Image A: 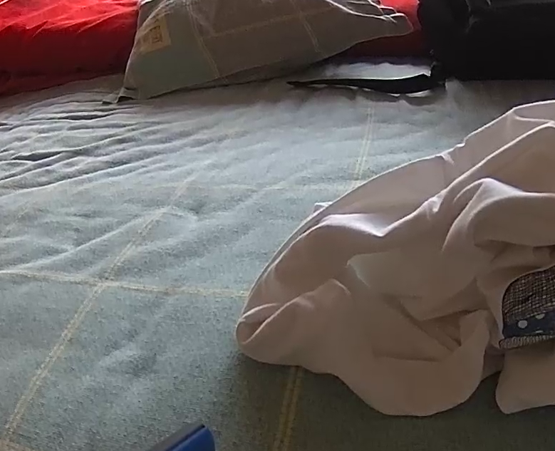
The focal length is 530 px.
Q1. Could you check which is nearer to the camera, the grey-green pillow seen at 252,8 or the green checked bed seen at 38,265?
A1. Looks like the green checked bed.

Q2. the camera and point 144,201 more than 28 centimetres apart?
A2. yes

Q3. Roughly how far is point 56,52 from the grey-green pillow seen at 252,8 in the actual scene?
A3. About 41.8 centimetres, straight-line.

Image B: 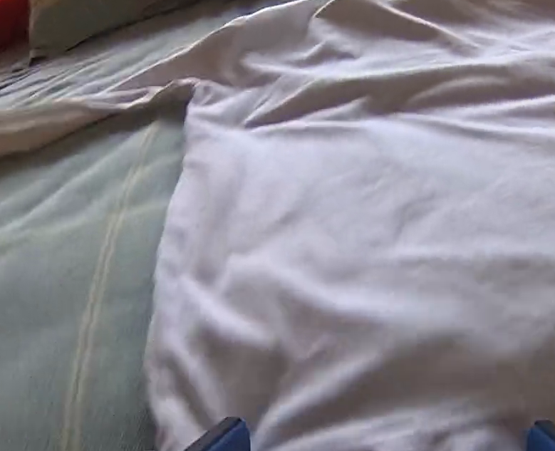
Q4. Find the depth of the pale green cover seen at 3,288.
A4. Close to 28.5 centimetres.

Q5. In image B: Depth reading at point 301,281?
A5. Roughly 19.9 centimetres.

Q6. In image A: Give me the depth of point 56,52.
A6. It's about 93.7 centimetres away.

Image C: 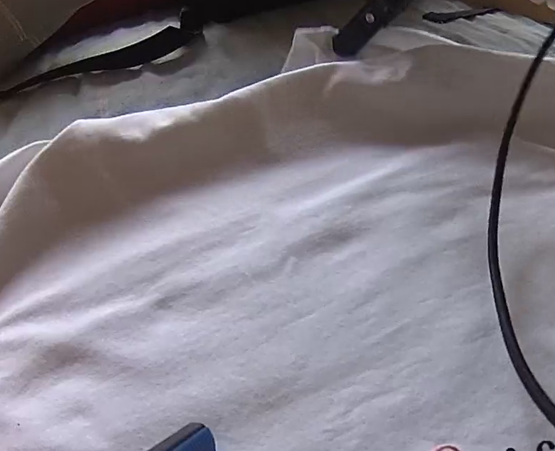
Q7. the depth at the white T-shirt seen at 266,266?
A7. Looks like 21.3 centimetres.

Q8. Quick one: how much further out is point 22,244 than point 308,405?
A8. by 7.8 centimetres

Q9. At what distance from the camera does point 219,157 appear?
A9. It's 26.4 centimetres away.

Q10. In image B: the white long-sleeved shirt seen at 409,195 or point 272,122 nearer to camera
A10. The white long-sleeved shirt seen at 409,195 is nearer the lens.

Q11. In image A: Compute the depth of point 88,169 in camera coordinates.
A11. The depth is 56.5 centimetres.

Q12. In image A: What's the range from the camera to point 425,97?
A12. About 66.9 centimetres.

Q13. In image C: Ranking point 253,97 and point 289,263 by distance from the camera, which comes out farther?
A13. Point 253,97 is farther.

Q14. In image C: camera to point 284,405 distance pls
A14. It's roughly 16.1 centimetres from the lens.

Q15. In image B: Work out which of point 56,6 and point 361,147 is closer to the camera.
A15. That would be point 361,147.

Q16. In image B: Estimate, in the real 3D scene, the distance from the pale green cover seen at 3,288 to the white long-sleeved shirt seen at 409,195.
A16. Straight line: 23.4 centimetres.

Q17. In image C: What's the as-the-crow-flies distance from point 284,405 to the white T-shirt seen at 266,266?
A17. Straight line: 6.6 centimetres.

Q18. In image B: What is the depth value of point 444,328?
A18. 16.4 centimetres or so.

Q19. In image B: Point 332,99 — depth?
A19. Roughly 30.9 centimetres.

